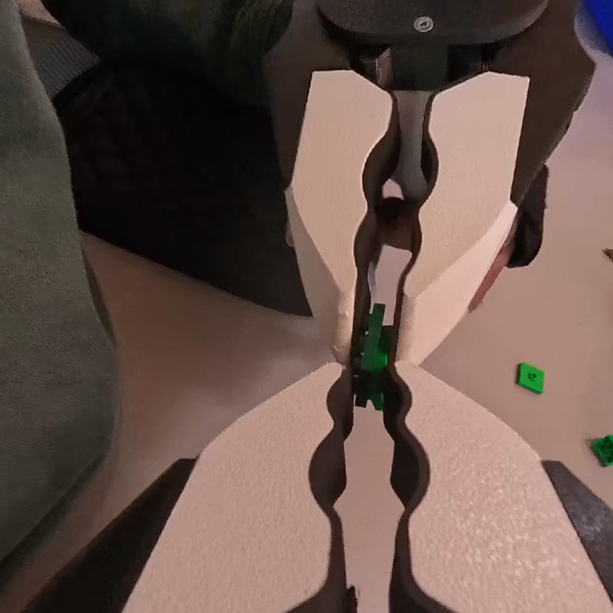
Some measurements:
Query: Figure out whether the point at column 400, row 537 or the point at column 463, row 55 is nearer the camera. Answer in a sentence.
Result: Pretty sure it's the point at column 400, row 537.
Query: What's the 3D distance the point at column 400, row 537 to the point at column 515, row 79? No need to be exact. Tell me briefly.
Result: Around 14 cm, point to point.
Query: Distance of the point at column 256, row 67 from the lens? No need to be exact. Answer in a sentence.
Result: That's 31 cm.
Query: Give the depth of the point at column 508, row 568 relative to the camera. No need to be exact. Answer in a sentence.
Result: The depth is 7 cm.
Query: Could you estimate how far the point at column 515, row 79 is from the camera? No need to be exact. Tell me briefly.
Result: Around 16 cm.
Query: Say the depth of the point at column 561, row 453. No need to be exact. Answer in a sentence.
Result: I'd estimate 28 cm.
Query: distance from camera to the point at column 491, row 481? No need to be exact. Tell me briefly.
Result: About 8 cm.
